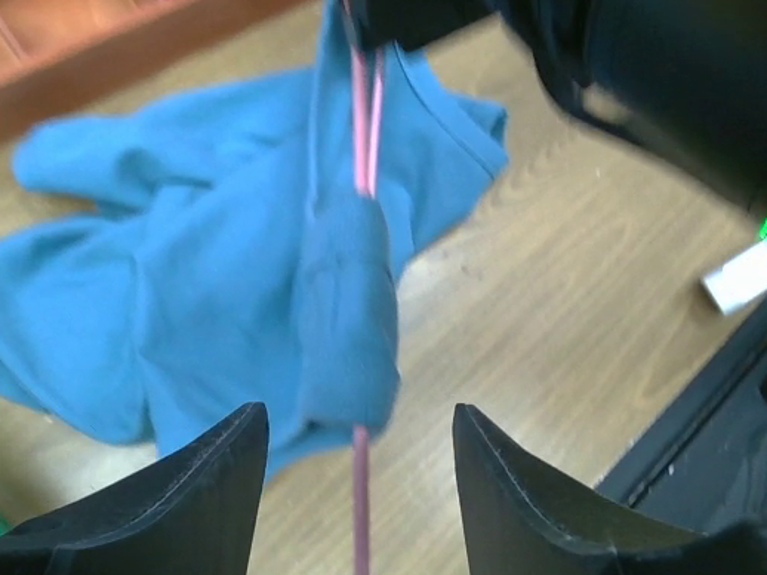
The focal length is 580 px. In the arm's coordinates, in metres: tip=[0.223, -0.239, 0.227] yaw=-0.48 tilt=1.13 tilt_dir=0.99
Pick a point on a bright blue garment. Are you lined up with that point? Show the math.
Bright blue garment: pixel (227, 277)
Where the gripper would land, going straight down: (306, 459)
Gap right in the picture: about -0.049 m
Gap up in the picture: about 0.098 m
Picture right, in the arm's axes = (cos(yaw), sin(yaw)) = (cos(-0.48), sin(-0.48)) = (0.887, -0.462)
Picture up, in the arm's axes = (-sin(yaw), cos(yaw)) = (0.462, 0.887)
Move = gap right * picture right + gap up * picture up = -0.049 * (0.887, -0.462) + 0.098 * (0.462, 0.887) = (0.002, 0.110) m
Goal = tip + move = (0.223, -0.239) + (0.002, 0.110) = (0.225, -0.129) m
Length of the move = sqrt(0.002^2 + 0.110^2) = 0.110 m
Lined up (within 0.02 m)? 0.110 >= 0.02, so no
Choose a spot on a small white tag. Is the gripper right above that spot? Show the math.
Small white tag: pixel (757, 276)
Where the gripper would land, going straight down: (306, 459)
Gap right in the picture: about 0.321 m
Gap up in the picture: about 0.130 m
Picture right, in the arm's axes = (cos(yaw), sin(yaw)) = (cos(-0.48), sin(-0.48)) = (0.887, -0.462)
Picture up, in the arm's axes = (-sin(yaw), cos(yaw)) = (0.462, 0.887)
Move = gap right * picture right + gap up * picture up = 0.321 * (0.887, -0.462) + 0.130 * (0.462, 0.887) = (0.345, -0.033) m
Goal = tip + move = (0.223, -0.239) + (0.345, -0.033) = (0.568, -0.272) m
Length of the move = sqrt(0.345^2 + (-0.033)^2) = 0.347 m
Lined up (within 0.02 m)? 0.347 >= 0.02, so no
